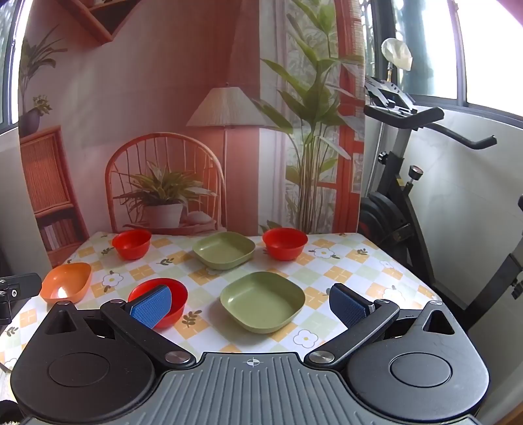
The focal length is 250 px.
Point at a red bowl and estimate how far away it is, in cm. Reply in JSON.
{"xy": [286, 238], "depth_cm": 66.8}
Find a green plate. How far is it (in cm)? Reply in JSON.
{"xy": [264, 301], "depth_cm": 47.1}
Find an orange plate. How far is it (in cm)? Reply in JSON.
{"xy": [68, 282], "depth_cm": 49.6}
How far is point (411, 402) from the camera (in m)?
0.04
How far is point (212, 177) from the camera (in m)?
0.78
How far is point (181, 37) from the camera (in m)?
0.54
